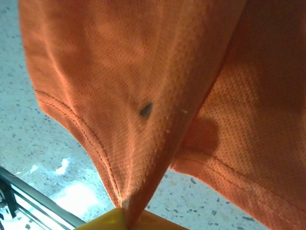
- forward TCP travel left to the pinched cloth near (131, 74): 4.6 cm.
